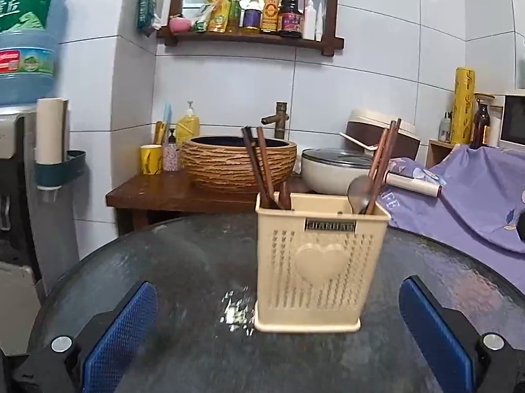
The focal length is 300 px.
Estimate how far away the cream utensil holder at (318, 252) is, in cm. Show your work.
Actual size ≈ 13.2 cm
Edges: (258, 262), (376, 263)
Size in pixels = √((376 - 258)² + (263 - 262)²) = 118 px
Depth = focal length × actual size / size in pixels = 300 × 13.2 / 118 = 33.6 cm
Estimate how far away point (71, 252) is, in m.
0.856
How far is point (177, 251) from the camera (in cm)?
52.6
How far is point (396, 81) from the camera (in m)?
1.262
